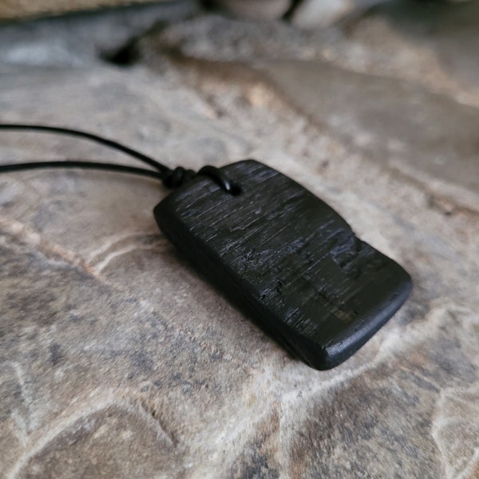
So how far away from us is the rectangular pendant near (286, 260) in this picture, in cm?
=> 11.2 centimeters.
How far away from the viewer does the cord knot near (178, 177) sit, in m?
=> 0.131 meters.
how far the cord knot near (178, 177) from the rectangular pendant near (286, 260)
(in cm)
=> 3.1 centimeters.
